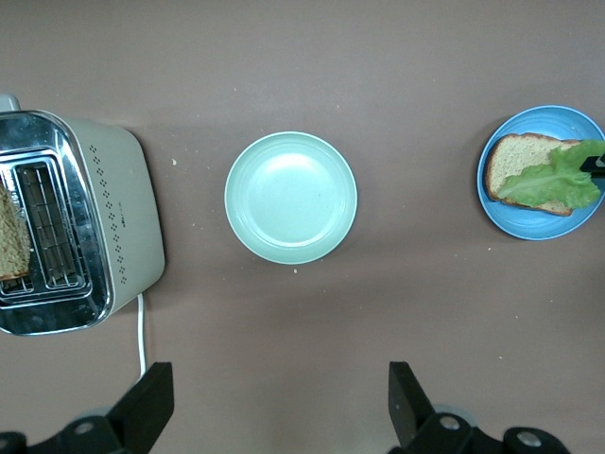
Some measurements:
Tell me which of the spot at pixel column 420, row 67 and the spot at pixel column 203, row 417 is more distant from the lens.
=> the spot at pixel column 203, row 417
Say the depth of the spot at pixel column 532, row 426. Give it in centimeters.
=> approx. 63.6 cm
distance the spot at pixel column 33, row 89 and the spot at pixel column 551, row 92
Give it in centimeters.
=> approx. 77.2 cm
